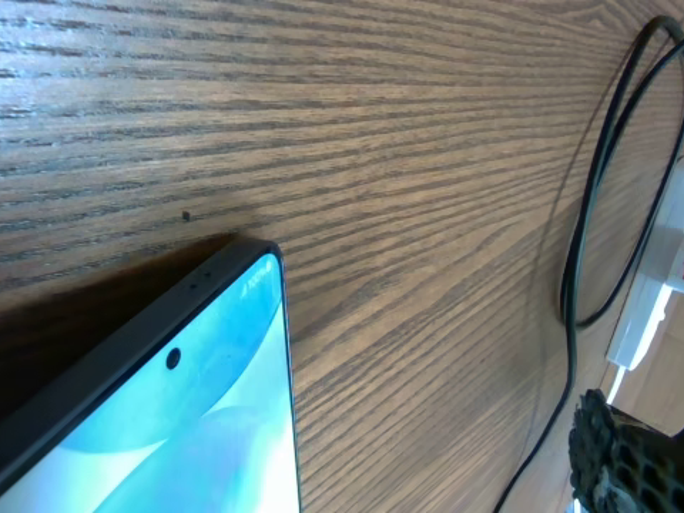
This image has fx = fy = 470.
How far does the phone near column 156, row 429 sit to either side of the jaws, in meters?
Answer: Left by 0.035m.
